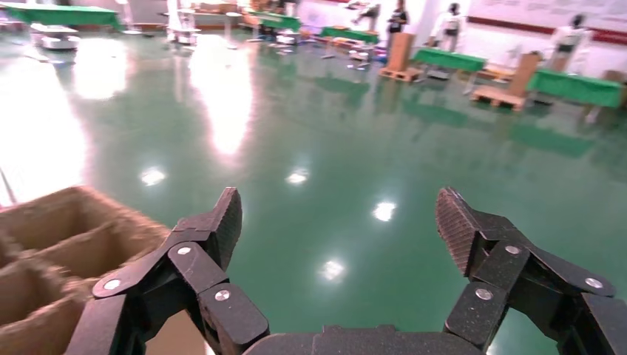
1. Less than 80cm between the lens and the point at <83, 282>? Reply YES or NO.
YES.
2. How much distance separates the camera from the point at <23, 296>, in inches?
I'd estimate 14.7in.
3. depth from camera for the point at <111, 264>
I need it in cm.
Looks like 44.9cm.
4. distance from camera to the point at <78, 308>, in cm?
33.9cm, roughly.
